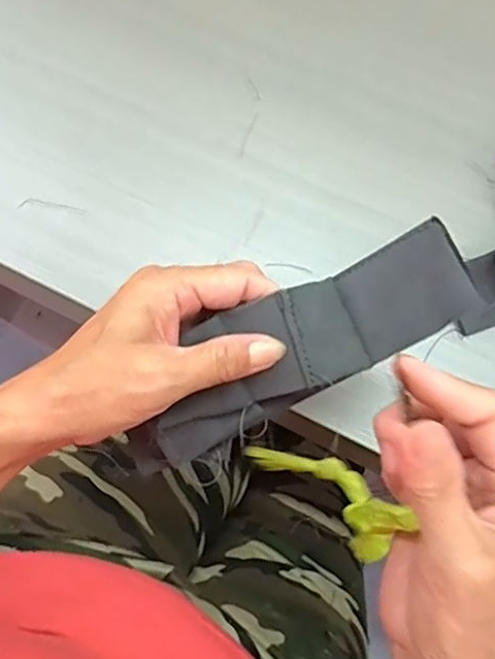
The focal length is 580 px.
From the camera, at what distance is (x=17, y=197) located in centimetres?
39.1

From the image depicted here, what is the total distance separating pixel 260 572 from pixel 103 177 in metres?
0.307

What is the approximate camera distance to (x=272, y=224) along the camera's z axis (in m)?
0.388

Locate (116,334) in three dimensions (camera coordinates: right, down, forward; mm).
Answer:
(-55, 2, 243)

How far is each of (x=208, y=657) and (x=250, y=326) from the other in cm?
18.6

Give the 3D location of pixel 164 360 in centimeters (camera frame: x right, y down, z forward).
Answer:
(-3.5, 1.3, 24.3)

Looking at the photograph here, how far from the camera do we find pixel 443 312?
10.08 inches

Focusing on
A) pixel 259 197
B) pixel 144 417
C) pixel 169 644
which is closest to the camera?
pixel 144 417

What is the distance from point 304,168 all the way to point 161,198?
0.325 ft

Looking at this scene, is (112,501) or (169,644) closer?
(169,644)

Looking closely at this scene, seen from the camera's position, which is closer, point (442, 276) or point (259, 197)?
point (442, 276)

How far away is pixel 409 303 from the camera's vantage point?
0.258 metres

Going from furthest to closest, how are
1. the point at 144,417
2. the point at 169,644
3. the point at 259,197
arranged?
1. the point at 259,197
2. the point at 169,644
3. the point at 144,417

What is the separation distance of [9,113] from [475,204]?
0.321 m

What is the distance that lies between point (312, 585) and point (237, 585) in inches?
2.20

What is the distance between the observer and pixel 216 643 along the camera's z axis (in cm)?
32.0

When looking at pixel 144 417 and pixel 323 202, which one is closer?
pixel 144 417

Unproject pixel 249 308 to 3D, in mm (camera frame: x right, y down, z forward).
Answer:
(1, -9, 267)

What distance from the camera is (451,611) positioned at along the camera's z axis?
20.7 cm

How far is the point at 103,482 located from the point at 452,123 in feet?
1.162

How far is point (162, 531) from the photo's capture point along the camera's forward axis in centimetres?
41.6

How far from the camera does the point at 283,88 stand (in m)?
0.410

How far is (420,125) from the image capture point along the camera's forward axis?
0.409m
